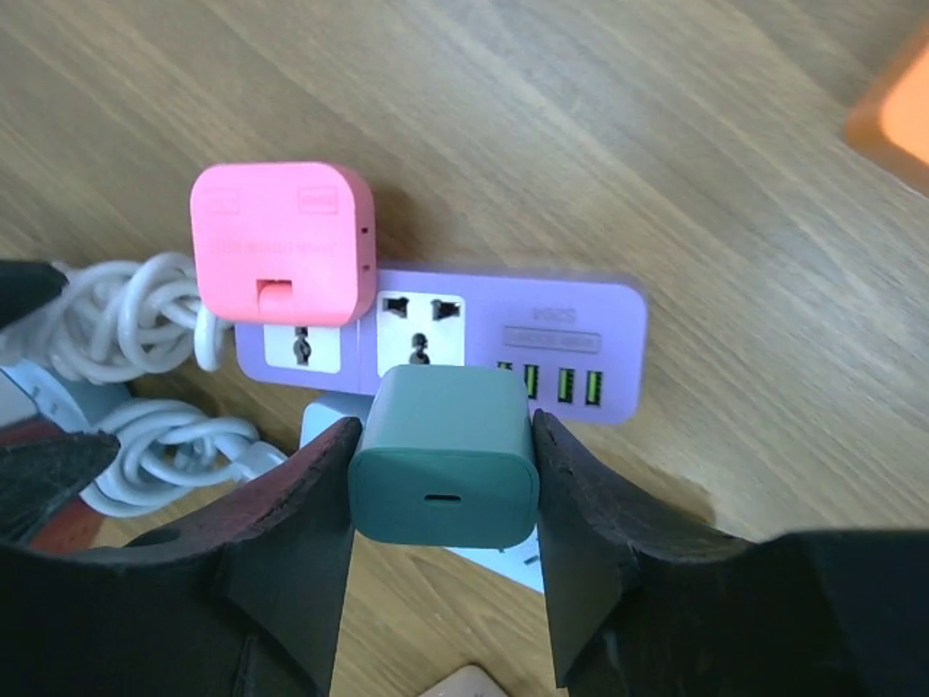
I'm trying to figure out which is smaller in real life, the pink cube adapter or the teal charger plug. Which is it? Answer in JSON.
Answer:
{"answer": "teal charger plug"}
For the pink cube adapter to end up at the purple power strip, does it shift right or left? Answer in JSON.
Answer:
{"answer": "right"}
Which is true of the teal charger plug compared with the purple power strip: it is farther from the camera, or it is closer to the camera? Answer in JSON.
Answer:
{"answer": "closer"}
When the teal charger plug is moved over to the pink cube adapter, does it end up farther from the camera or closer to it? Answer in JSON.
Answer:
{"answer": "farther"}
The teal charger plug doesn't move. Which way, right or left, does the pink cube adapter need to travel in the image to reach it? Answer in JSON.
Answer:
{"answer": "right"}
